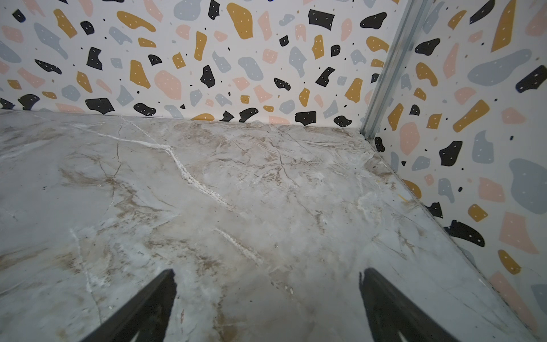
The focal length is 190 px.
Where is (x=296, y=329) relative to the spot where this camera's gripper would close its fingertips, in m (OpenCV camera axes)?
(0.024, 0.077, 0.069)

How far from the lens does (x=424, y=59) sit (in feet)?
1.203

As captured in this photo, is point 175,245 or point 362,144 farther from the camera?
point 362,144

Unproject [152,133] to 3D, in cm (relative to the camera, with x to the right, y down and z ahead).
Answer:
(-23.2, -6.6, 38.3)

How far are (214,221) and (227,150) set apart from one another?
0.153 meters

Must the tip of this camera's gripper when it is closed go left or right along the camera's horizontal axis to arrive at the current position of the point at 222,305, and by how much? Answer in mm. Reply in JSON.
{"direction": "left", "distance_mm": 41}

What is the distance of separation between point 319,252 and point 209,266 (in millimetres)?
120

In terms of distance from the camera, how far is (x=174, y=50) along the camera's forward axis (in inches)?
15.94

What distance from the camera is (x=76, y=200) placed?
0.245m

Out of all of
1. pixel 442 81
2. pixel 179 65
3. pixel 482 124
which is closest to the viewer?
pixel 482 124

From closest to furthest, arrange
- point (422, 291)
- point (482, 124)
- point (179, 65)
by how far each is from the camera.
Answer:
point (422, 291)
point (482, 124)
point (179, 65)

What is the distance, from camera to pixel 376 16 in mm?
386

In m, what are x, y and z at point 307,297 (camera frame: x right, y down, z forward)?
(0.036, 0.114, 0.182)

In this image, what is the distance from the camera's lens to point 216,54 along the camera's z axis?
41.3 cm

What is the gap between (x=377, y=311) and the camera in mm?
82

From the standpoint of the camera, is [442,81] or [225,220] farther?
[442,81]

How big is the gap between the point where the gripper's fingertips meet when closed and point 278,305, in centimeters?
10.5

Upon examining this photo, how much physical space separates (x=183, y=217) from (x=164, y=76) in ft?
1.120

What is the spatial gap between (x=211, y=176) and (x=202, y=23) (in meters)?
0.297

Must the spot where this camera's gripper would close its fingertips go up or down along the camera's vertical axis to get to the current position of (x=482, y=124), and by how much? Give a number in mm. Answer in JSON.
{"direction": "up", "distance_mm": 109}

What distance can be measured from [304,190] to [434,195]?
0.795 feet

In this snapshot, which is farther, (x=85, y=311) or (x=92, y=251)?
(x=92, y=251)

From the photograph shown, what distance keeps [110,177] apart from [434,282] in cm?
42.7

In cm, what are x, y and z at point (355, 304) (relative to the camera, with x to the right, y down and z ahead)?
(8.2, 12.0, 18.1)

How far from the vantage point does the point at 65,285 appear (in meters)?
0.174

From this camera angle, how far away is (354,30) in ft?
1.309

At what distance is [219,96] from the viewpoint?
0.461m
